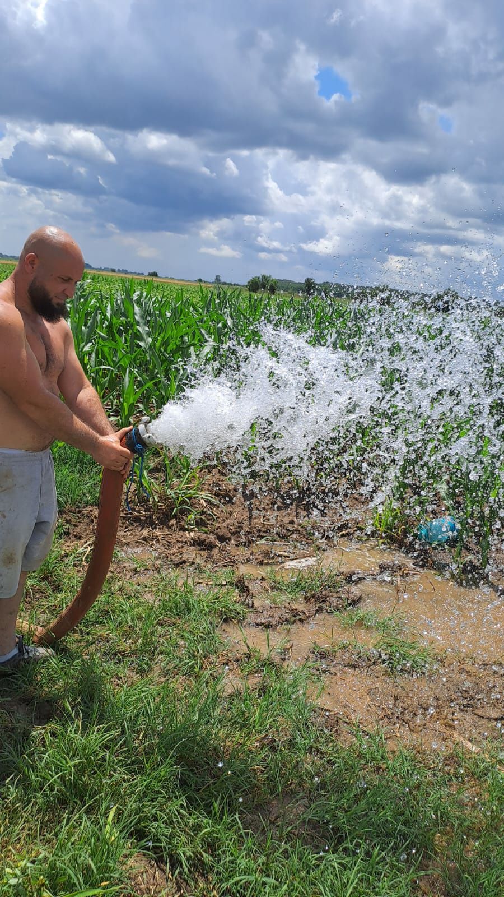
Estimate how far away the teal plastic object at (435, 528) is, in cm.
385.9
